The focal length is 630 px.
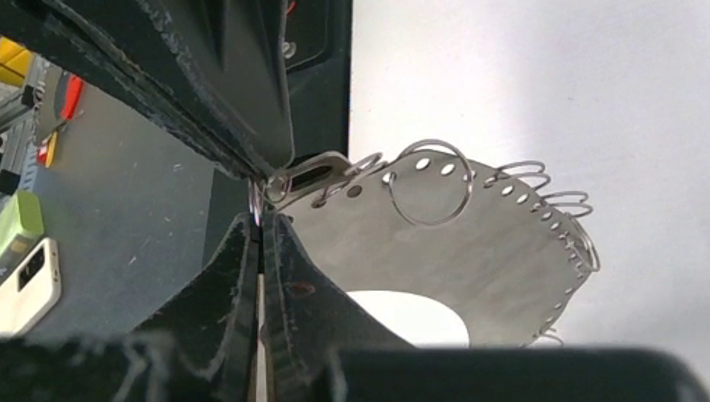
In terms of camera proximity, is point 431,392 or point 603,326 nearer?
point 431,392

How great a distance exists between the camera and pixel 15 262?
26.03 inches

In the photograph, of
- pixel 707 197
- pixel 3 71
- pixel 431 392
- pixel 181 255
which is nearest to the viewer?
pixel 431 392

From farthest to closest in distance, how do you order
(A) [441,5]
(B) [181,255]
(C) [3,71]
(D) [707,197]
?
(C) [3,71]
(B) [181,255]
(A) [441,5]
(D) [707,197]

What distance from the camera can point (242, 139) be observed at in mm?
137

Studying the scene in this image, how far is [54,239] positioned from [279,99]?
0.581m

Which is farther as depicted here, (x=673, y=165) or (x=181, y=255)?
(x=181, y=255)

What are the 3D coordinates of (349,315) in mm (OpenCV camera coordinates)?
(-1, 16, 87)

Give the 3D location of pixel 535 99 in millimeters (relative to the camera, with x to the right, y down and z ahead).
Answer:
(99, -57, 359)

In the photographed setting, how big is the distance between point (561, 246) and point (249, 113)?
0.400 feet

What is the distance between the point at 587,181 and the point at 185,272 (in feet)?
0.996

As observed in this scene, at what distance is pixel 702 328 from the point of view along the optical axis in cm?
28.2

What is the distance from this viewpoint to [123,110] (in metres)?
0.636

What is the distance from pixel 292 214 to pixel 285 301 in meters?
0.068

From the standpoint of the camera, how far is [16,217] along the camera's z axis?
655 mm

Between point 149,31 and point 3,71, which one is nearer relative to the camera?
point 149,31

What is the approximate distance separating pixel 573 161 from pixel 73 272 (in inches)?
18.71

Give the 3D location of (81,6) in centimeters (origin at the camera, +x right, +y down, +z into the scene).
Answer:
(-4.4, -3.1, 9.3)

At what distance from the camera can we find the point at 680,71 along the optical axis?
319 mm

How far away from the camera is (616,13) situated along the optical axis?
0.347 meters

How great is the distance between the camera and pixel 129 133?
0.613 m

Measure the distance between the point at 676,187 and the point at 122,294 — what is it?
424mm

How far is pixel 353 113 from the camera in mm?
437
